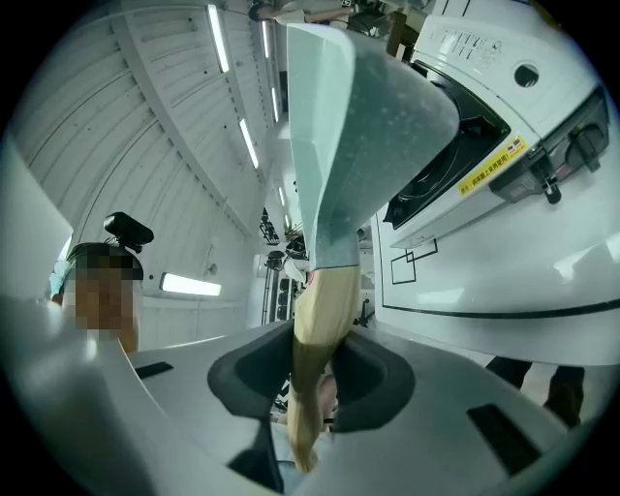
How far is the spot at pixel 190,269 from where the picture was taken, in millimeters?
2023
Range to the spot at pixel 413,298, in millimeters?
298
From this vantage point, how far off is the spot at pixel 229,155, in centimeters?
274.9
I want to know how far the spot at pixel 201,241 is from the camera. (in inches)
89.9
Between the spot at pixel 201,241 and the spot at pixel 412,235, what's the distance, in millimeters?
3011
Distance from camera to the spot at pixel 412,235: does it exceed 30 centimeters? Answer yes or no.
no
